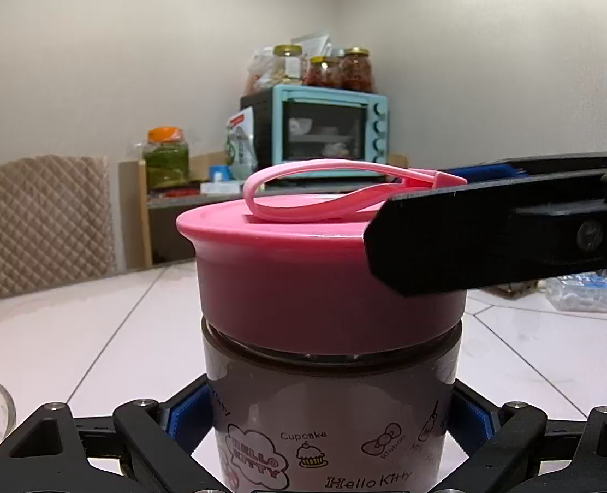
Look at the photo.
1. How far is pixel (342, 487) from me, looking through this camera?
9.7 cm
2. Length of the straight line joining pixel (445, 405) and pixel (322, 367)?
4.4 cm
3. Which sits closer to the camera, pixel (322, 367) or pixel (534, 313), in this frame?
Pixel (322, 367)
4. Find the distance between pixel (534, 313) and pixel (380, 13).
129.0 cm
5. Of the two, pixel (380, 13) and pixel (569, 232), which one is farther back?
Pixel (380, 13)
6. Is it pixel (586, 395) or pixel (445, 405) that's farther from the camera?
Pixel (586, 395)
7. What's the length of the vector from pixel (586, 395) to pixel (569, 232)?
26.4 cm
